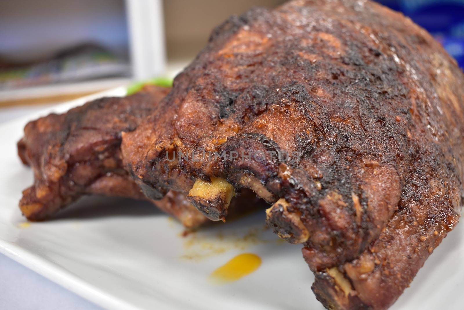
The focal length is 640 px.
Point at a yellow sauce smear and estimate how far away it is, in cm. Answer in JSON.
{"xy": [236, 268], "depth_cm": 31.8}
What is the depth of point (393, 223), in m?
0.272
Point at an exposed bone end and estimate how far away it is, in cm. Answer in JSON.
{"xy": [212, 197], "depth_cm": 28.6}
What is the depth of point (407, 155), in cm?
28.9
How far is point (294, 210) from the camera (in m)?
0.264
